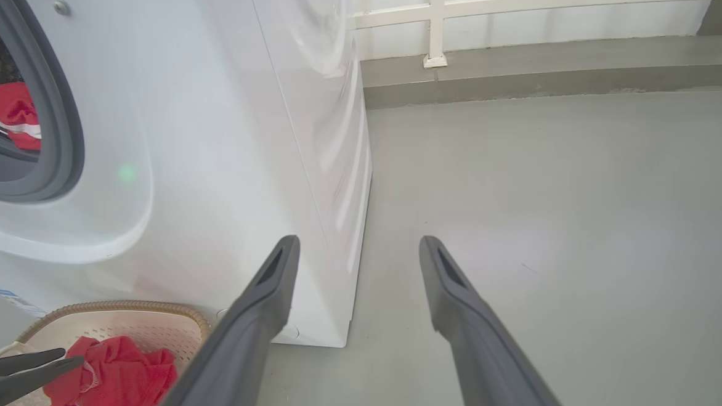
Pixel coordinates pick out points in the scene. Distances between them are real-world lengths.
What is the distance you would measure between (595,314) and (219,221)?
1.746 ft

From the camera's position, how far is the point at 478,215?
632mm

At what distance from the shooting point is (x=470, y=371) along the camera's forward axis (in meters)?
0.067

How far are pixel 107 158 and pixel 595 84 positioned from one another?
1.175 metres

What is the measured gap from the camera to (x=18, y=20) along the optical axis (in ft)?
0.573

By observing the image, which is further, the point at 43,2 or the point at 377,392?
the point at 377,392

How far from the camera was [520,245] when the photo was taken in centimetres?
56.0

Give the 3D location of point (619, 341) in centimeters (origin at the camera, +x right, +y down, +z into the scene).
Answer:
(36.3, 19.4, 41.3)

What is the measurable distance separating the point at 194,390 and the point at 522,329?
499 mm

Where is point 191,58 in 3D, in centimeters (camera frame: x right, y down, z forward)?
(-9.3, -7.9, 16.5)

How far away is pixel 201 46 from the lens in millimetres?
161

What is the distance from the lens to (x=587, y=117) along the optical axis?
84.8cm

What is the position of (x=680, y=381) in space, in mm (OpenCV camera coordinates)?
(410, 227, 363)

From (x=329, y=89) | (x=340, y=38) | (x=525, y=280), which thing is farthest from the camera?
(x=525, y=280)

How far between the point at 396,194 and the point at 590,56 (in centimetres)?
81.8

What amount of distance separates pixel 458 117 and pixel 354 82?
51.5 cm

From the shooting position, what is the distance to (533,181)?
685 millimetres

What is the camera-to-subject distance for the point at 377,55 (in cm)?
117.3

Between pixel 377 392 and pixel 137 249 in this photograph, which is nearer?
pixel 137 249

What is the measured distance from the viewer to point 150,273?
33.1 cm

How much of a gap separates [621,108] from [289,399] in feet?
3.584

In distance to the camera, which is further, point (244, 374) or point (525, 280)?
point (525, 280)

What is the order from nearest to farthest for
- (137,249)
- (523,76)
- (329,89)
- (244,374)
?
(244,374)
(137,249)
(329,89)
(523,76)
